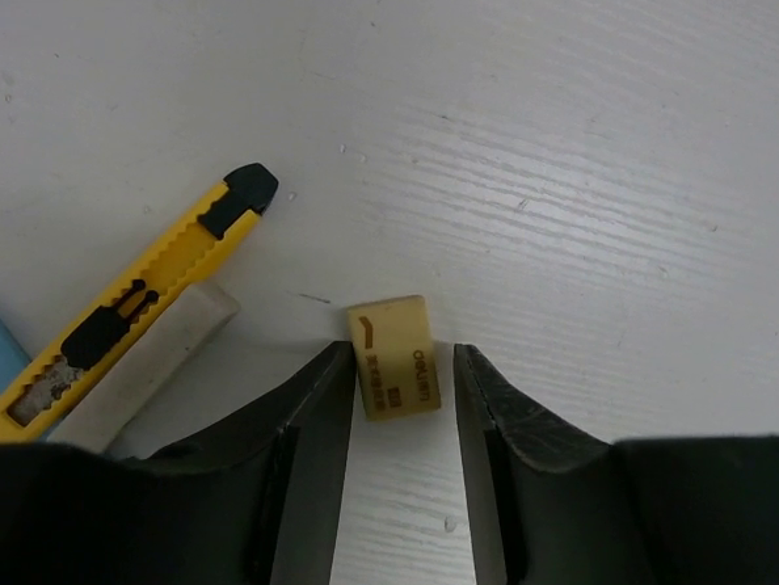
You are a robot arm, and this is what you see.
Placing a thin print of this photo face up on a lightbox and looking down, which side would the white eraser appear on: left or right?
Left
Pulling a string tight with the white eraser as the anchor and the small beige eraser block at (395, 358) as the far end, which way does it stretch in the image, right or left?
Right
If the yellow-black cutter slid into the small beige eraser block at (395, 358), which way would the small beige eraser block at (395, 358) get knocked from the camera's view, right or left?
Right
